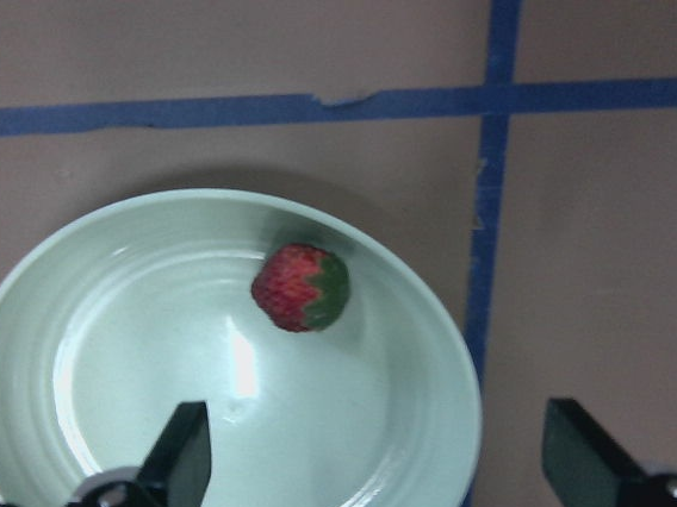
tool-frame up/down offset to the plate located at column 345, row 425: down 35 millimeters
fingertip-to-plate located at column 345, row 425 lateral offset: left 9 millimeters
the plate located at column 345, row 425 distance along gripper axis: 66 millimeters
